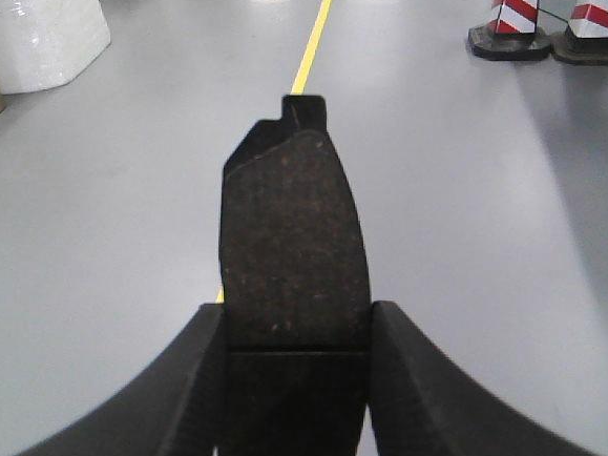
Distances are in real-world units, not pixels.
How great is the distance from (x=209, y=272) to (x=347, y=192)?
1.477 meters

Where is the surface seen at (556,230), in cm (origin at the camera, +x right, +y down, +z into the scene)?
(79.9, 0.8, 166.4)

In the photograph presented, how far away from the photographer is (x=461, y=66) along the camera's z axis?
102.58 inches

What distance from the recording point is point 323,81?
8.378 ft

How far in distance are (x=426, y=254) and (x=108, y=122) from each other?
157.1 centimetres

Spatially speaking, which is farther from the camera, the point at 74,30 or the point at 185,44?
the point at 185,44

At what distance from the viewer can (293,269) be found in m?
0.121

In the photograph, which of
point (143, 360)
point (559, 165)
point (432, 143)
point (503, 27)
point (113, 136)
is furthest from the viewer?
point (503, 27)

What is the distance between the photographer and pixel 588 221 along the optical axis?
169.3cm

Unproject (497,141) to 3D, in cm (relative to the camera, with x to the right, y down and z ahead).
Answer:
(76.9, -34.6, 207.1)

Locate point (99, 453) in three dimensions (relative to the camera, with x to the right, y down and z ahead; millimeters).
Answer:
(-28, 31, 73)

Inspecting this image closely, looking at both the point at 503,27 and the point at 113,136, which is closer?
the point at 113,136

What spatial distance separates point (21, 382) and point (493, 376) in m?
1.165

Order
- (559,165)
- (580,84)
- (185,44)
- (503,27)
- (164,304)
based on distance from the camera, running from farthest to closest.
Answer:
(185,44), (503,27), (580,84), (559,165), (164,304)

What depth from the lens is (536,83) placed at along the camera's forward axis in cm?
242.6

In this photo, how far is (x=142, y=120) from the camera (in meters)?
2.339

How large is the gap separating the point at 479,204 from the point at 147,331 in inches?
44.99

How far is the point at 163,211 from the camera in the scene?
1.813 m

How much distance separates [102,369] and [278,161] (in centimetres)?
136.4

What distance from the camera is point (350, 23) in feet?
10.270

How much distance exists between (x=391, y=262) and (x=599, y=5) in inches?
72.70

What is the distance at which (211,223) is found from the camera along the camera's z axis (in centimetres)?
174.3

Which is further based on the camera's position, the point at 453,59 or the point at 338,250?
the point at 453,59
